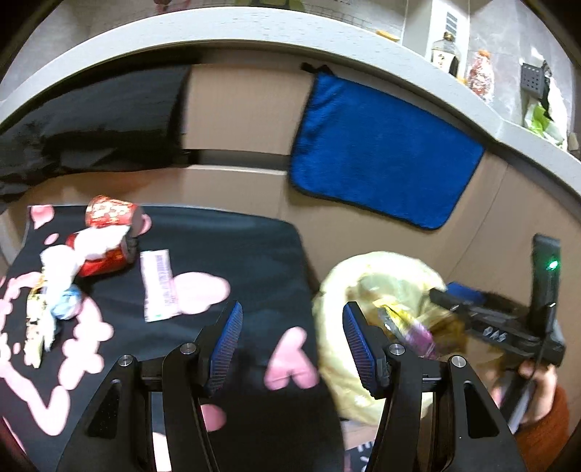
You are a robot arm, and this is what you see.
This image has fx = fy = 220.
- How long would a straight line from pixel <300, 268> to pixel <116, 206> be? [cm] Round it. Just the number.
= 29
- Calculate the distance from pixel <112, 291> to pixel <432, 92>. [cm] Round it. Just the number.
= 52
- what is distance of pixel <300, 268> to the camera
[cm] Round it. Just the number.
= 30
